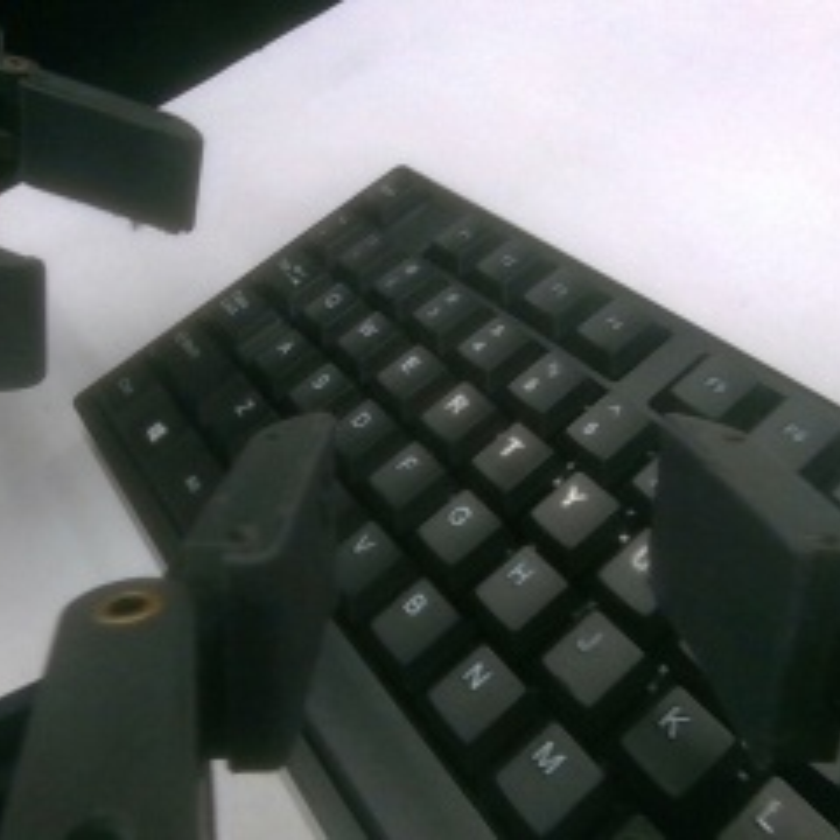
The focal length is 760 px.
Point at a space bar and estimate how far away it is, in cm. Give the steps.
Location: (397, 789)
Edges: (338, 789), (416, 729)
Apparent size = √((416 - 338)² + (789 - 729)²) = 98 px
Actual size ≈ 1.7 cm
Distance from the camera = focal length × actual size / apparent size = 760 × 1.7 / 98 = 13.2 cm
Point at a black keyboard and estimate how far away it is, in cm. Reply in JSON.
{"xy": [516, 712], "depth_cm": 13.2}
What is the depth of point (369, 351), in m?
0.195
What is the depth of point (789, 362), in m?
0.188
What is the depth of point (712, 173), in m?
0.238
